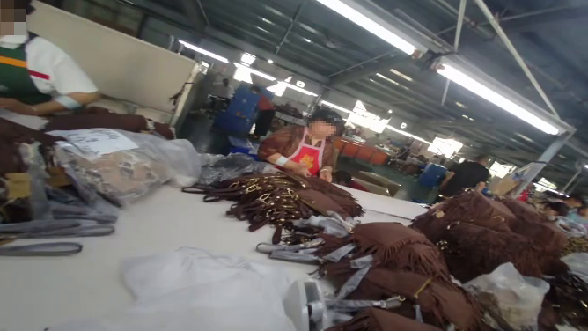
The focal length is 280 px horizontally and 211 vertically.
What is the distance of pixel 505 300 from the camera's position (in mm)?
748

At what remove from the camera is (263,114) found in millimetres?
7510

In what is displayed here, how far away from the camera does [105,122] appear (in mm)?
1385

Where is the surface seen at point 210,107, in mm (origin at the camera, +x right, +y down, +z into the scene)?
(-2269, -2213, 8838)

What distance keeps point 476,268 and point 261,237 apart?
896 mm

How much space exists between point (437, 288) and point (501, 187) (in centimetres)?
177.9

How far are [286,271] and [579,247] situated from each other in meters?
2.030

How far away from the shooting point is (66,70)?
1.542 m

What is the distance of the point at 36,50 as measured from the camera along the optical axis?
1452 millimetres

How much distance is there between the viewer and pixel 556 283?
1.058 m

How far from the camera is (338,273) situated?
30.56 inches

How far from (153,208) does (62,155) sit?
0.286m

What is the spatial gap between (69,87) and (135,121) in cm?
47.6

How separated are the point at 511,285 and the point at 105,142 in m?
1.439

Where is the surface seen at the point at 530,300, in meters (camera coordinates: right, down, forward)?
(0.764, 0.592, 0.727)

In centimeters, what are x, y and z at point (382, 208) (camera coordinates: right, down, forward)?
(57.9, 37.6, 172.4)

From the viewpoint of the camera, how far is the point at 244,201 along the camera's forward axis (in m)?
1.228

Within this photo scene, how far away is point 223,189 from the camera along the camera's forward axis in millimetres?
1220
